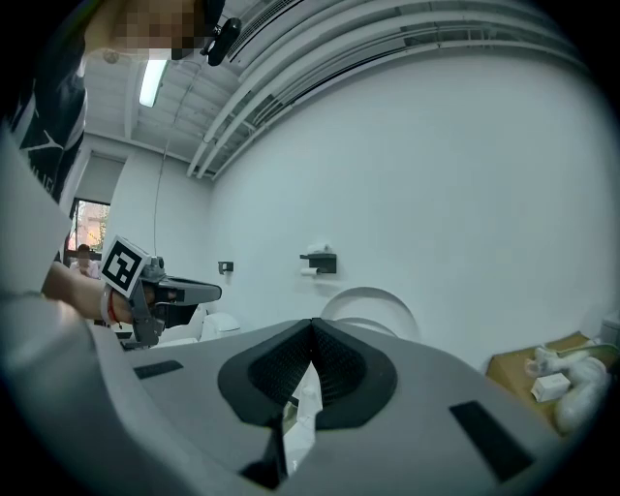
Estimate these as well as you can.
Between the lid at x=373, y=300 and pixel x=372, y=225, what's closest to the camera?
lid at x=373, y=300
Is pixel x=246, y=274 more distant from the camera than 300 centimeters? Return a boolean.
false
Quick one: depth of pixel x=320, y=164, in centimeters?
86.6
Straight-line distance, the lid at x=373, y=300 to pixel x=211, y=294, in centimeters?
43.8
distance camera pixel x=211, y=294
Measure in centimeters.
20.6
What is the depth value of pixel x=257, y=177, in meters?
1.320
